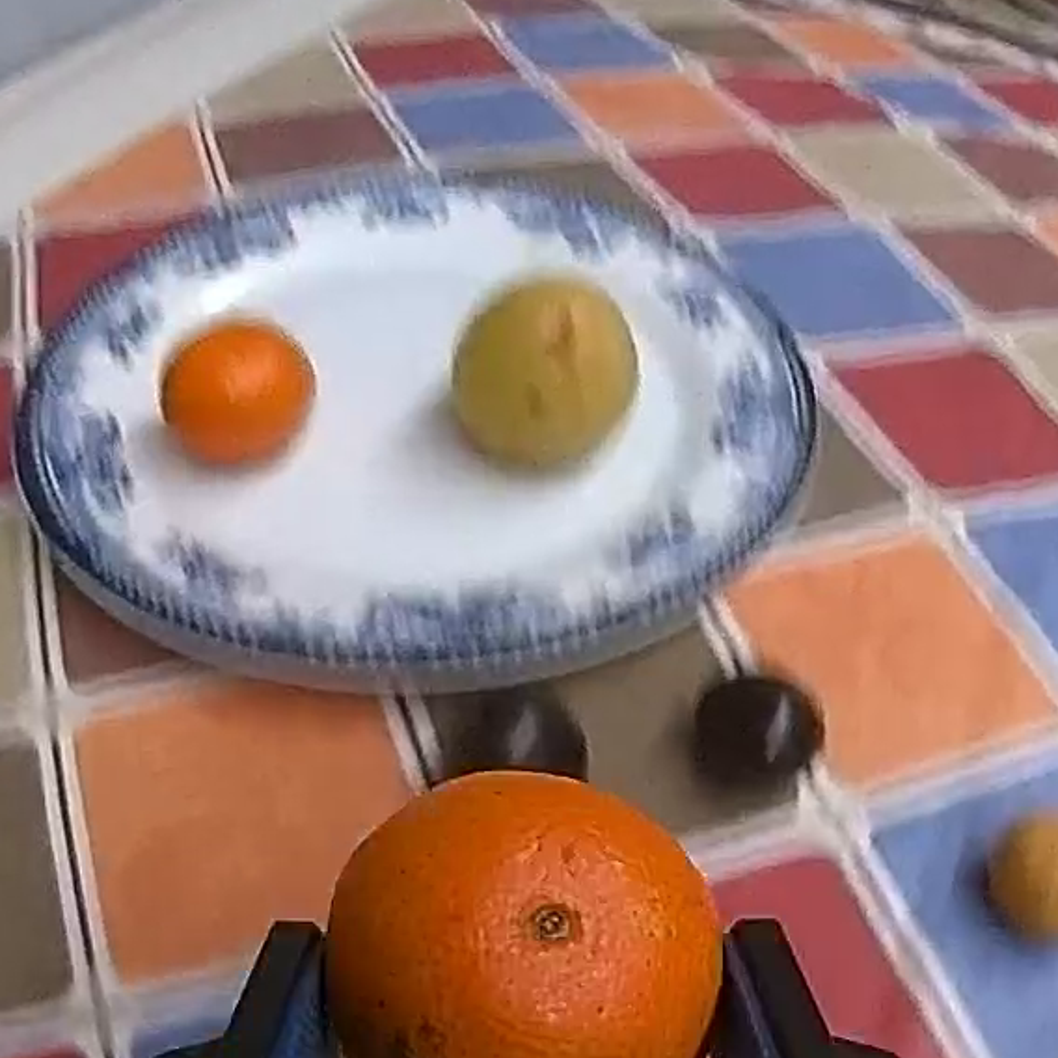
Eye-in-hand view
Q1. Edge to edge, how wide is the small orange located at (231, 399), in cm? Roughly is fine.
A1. 4 cm

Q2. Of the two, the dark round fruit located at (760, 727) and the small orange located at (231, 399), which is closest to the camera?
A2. The dark round fruit

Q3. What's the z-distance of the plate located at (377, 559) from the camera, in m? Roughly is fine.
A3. 0.27 m

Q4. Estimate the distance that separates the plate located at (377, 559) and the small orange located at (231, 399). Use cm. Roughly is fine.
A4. 5 cm

